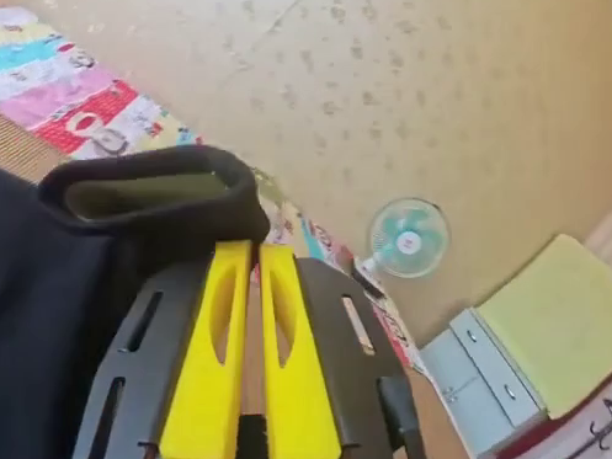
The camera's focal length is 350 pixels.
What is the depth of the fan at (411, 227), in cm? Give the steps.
Physical span: about 38.4 cm
Edge pixels: (395, 275), (422, 199)
Span in pixels = sqrt((422 - 395)^2 + (275 - 199)^2) = 81 px
Distance = focal length * physical span / span in pixels = 350 * 38.4 / 81 = 165.9 cm
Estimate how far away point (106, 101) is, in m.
1.100
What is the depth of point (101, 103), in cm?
105.5
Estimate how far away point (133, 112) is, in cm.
120.2
